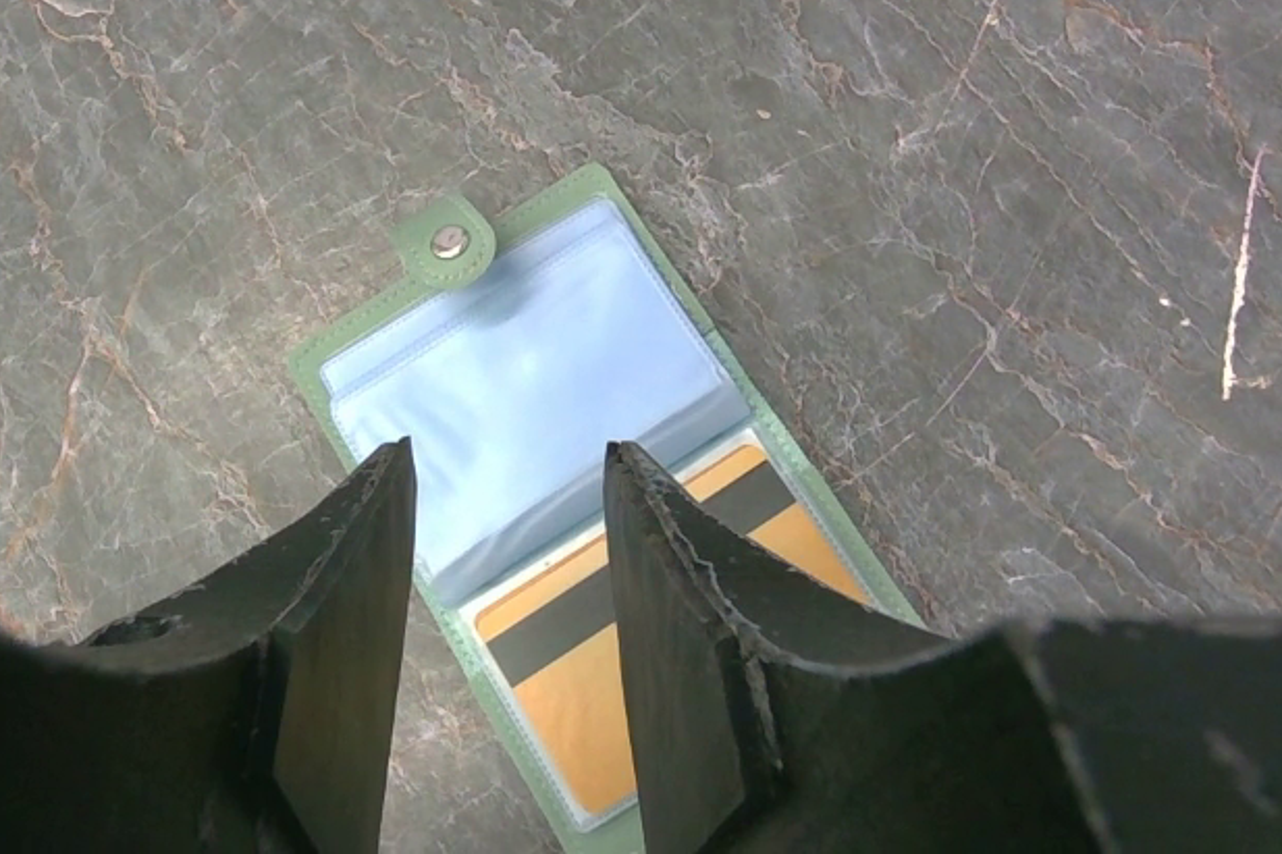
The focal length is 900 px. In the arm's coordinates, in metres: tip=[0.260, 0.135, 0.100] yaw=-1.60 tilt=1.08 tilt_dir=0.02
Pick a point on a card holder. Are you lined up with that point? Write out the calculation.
Card holder: at (543, 350)
Where the gripper would land if lowered straight down: (539, 485)
Offset right in the image ≈ 0.001 m
Offset up in the image ≈ 0.035 m
Image right, in the arm's axes = (cos(yaw), sin(yaw)) = (cos(-1.60), sin(-1.60)) = (-0.029, -1.000)
Image up, in the arm's axes = (-sin(yaw), cos(yaw)) = (1.000, -0.029)
Move = offset right * image right + offset up * image up = 0.001 * (-0.029, -1.000) + 0.035 * (1.000, -0.029) = (0.035, -0.002) m
New position = tip + move = (0.260, 0.135) + (0.035, -0.002) = (0.295, 0.133) m
Distance to move = sqrt(0.035^2 + (-0.002)^2) = 0.035 m
Lined up (within 0.02 m)? 0.035 >= 0.02, so no
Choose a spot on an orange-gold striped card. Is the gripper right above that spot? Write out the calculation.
Orange-gold striped card: at (549, 634)
Where the gripper would land if lowered straight down: (539, 485)
Offset right in the image ≈ 0.002 m
Offset up in the image ≈ -0.038 m
Image right, in the arm's axes = (cos(yaw), sin(yaw)) = (cos(-1.60), sin(-1.60)) = (-0.029, -1.000)
Image up, in the arm's axes = (-sin(yaw), cos(yaw)) = (1.000, -0.029)
Move = offset right * image right + offset up * image up = 0.002 * (-0.029, -1.000) + (-0.038) * (1.000, -0.029) = (-0.038, -0.001) m
New position = tip + move = (0.260, 0.135) + (-0.038, -0.001) = (0.222, 0.134) m
Distance to move = sqrt((-0.038)^2 + (-0.001)^2) = 0.038 m
Lined up (within 0.02 m)? 0.038 >= 0.02, so no
